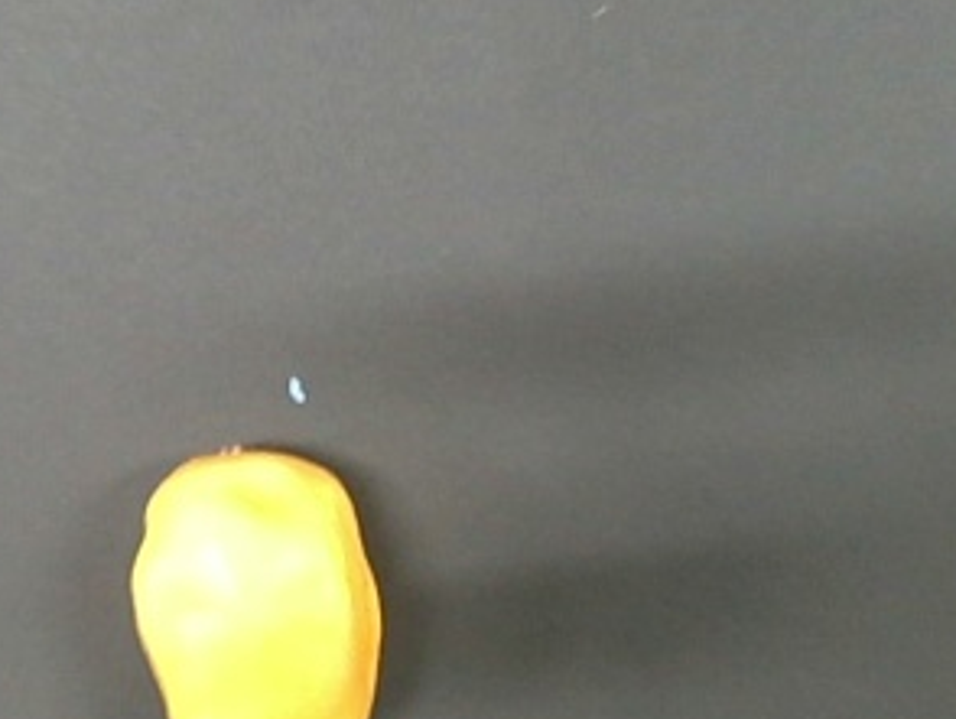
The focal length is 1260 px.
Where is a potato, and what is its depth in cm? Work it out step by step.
Position in the image: (252, 632)
Endpoints: (145, 656), (377, 594)
Apparent size = √((377 - 145)² + (656 - 594)²) = 240 px
True size ≈ 6.0 cm
Depth = focal length · true size / apparent size = 1260 · 6.0 / 240 = 31.5 cm
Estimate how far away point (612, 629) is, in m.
0.36
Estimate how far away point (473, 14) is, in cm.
31.0
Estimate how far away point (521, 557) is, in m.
0.35
